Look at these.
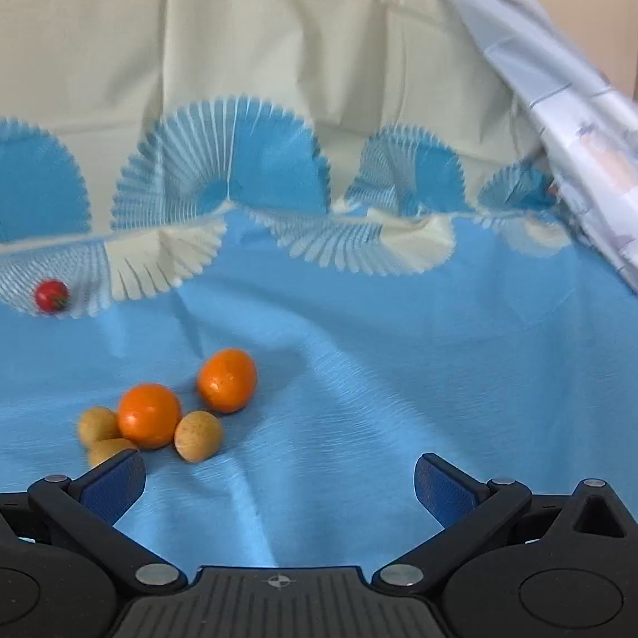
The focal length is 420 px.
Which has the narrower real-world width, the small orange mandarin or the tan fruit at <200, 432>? The tan fruit.
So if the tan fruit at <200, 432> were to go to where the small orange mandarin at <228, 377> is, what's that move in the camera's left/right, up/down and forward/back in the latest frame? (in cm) 1.2 centimetres to the right / 2.8 centimetres up / 2.6 centimetres forward.
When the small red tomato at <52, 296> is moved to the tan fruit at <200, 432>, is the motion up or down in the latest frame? Down.
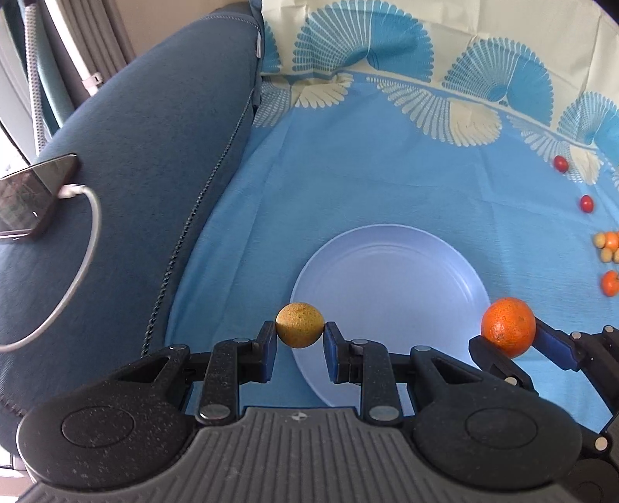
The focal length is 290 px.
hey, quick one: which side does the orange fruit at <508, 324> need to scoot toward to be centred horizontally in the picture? Left.
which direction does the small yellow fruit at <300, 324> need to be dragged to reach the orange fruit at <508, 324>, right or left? Right.
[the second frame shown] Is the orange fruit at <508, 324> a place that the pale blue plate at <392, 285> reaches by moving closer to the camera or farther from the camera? Closer.
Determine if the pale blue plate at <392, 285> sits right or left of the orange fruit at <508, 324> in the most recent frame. Left.
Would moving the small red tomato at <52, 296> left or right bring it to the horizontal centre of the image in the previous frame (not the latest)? Right.
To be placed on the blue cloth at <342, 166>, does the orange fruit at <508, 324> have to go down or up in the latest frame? Up.
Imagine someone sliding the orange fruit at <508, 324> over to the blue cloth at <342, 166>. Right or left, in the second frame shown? Left.
